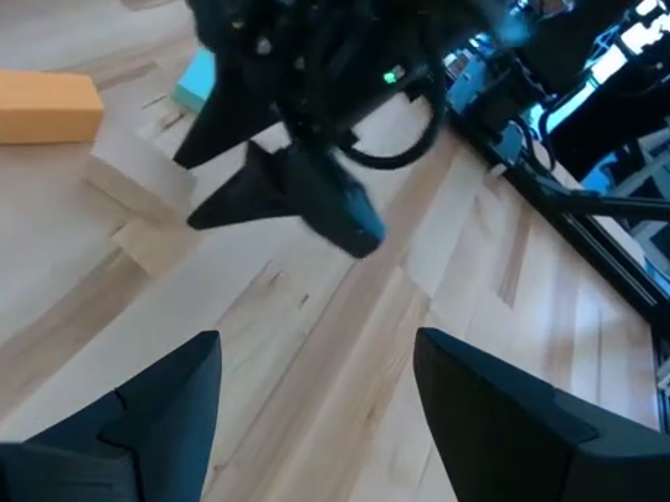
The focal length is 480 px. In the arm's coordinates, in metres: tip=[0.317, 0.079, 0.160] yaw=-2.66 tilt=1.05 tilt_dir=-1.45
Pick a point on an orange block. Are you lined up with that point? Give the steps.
Orange block: at (43, 107)
Spot straight below the gripper: (114, 479)
Offset right in the picture ≈ -0.086 m
Offset up in the picture ≈ 0.184 m
Picture right, in the arm's axes = (cos(yaw), sin(yaw)) = (cos(-2.66), sin(-2.66)) = (-0.886, -0.463)
Picture up, in the arm's axes = (-sin(yaw), cos(yaw)) = (0.463, -0.886)
Move = offset right * picture right + offset up * picture up = -0.086 * (-0.886, -0.463) + 0.184 * (0.463, -0.886) = (0.161, -0.123) m
Goal = tip + move = (0.317, 0.079) + (0.161, -0.123) = (0.478, -0.044) m
Length of the move = sqrt(0.161^2 + (-0.123)^2) = 0.203 m
Lined up (within 0.02 m)? 0.203 >= 0.02, so no
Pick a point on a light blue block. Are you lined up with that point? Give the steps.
Light blue block: at (191, 78)
Spot straight below the gripper: (114, 479)
Offset right in the picture ≈ -0.001 m
Offset up in the picture ≈ 0.287 m
Picture right, in the arm's axes = (cos(yaw), sin(yaw)) = (cos(-2.66), sin(-2.66)) = (-0.886, -0.463)
Picture up, in the arm's axes = (-sin(yaw), cos(yaw)) = (0.463, -0.886)
Move = offset right * picture right + offset up * picture up = -0.001 * (-0.886, -0.463) + 0.287 * (0.463, -0.886) = (0.134, -0.254) m
Goal = tip + move = (0.317, 0.079) + (0.134, -0.254) = (0.451, -0.175) m
Length of the move = sqrt(0.134^2 + (-0.254)^2) = 0.287 m
Lined up (within 0.02 m)? 0.287 >= 0.02, so no
